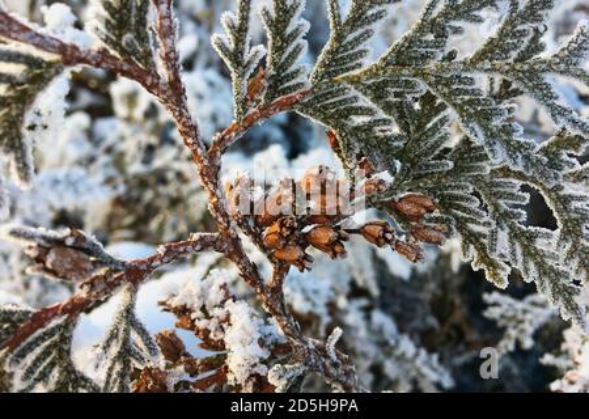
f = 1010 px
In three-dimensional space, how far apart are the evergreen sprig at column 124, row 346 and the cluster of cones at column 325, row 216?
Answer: 6.5 centimeters
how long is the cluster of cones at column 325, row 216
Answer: 5.9 centimeters
